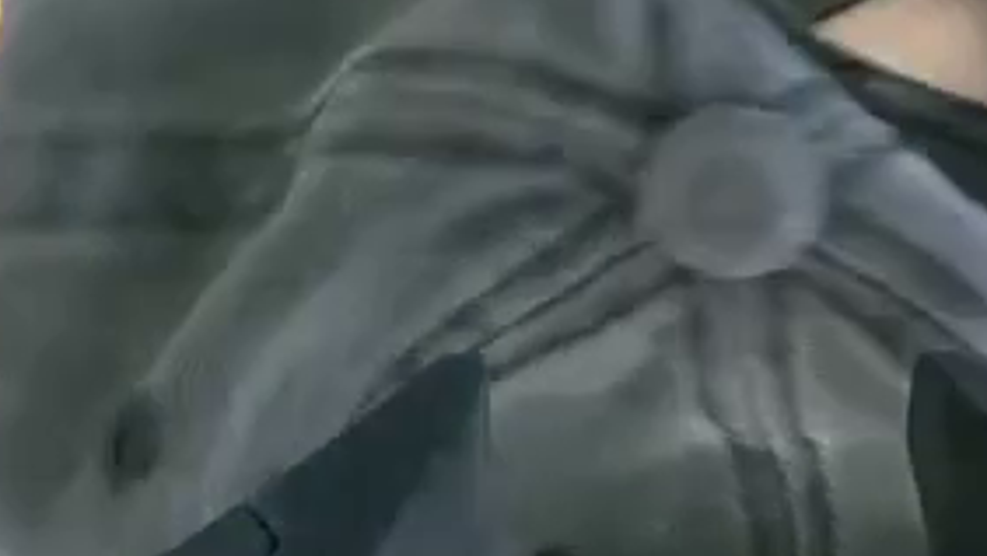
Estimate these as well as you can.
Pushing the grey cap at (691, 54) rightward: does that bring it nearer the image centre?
No
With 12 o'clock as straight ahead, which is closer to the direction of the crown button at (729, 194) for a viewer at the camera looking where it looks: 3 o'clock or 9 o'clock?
3 o'clock
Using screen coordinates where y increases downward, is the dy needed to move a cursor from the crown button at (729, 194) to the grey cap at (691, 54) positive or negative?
Negative
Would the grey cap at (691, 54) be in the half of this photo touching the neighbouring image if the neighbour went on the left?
No
